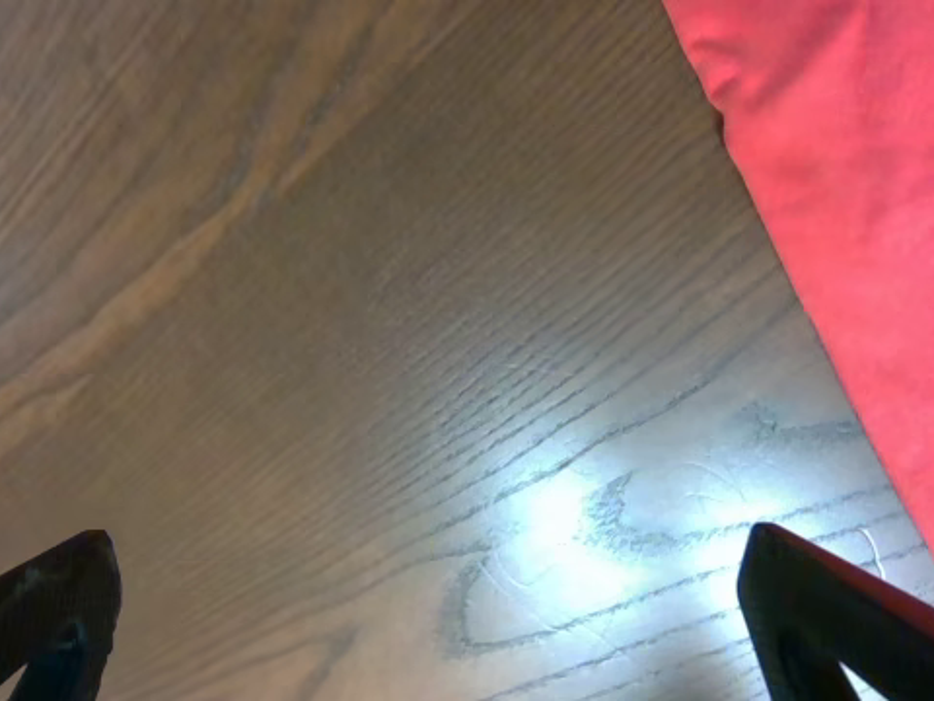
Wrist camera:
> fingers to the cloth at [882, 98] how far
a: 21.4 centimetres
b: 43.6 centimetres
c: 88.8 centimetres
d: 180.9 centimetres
a
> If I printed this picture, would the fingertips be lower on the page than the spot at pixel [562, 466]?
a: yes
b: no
a
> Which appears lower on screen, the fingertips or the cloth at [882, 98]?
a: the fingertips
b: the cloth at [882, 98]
a
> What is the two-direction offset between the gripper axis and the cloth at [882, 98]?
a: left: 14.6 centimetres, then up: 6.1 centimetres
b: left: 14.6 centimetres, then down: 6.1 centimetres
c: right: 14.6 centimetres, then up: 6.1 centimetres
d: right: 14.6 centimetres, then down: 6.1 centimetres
c
